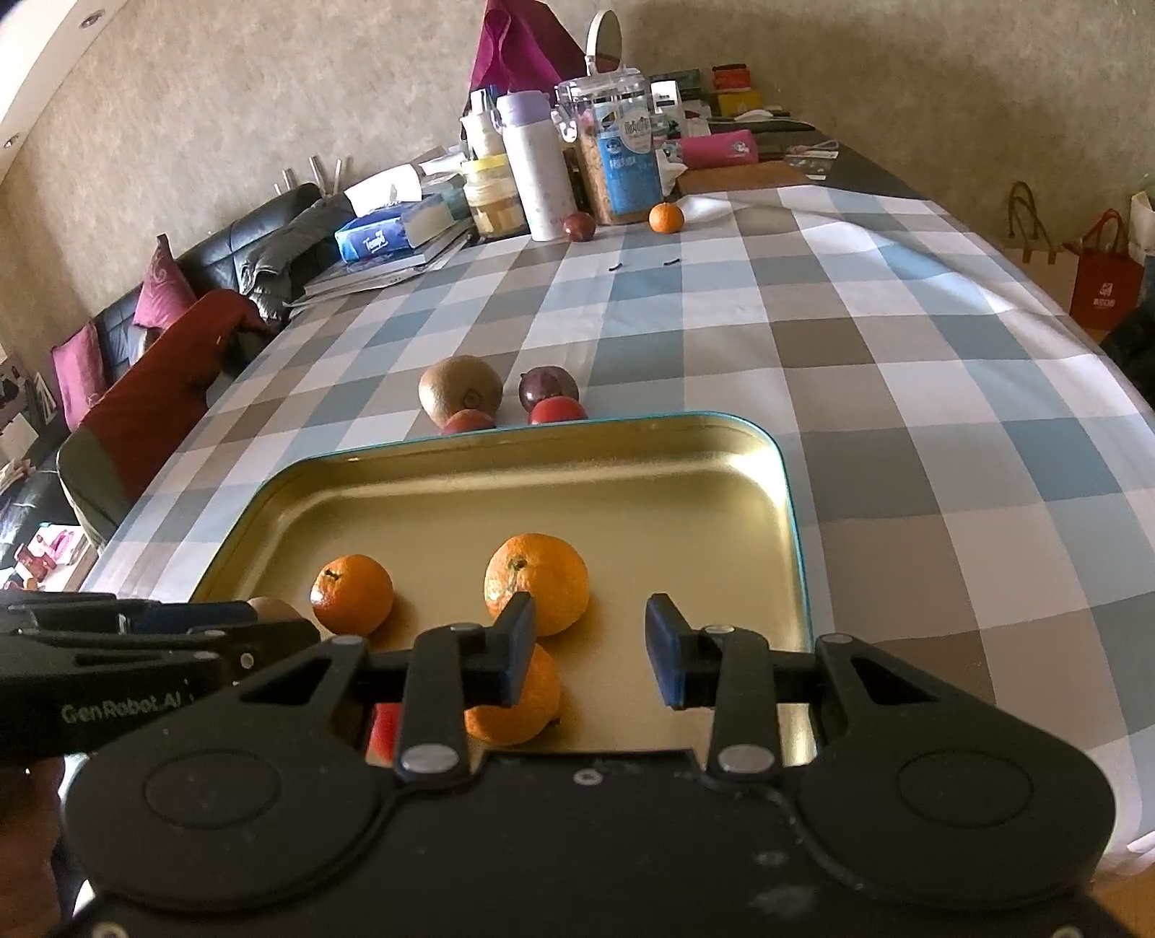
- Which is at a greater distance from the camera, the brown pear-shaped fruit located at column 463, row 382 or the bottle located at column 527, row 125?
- The farther one is the bottle.
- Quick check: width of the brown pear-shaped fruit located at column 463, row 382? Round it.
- I'd estimate 2 inches.
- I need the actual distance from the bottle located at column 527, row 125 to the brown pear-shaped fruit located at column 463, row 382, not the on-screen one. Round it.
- Estimated: 16 inches.
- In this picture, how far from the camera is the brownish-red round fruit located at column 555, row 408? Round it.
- 12 inches from the camera.
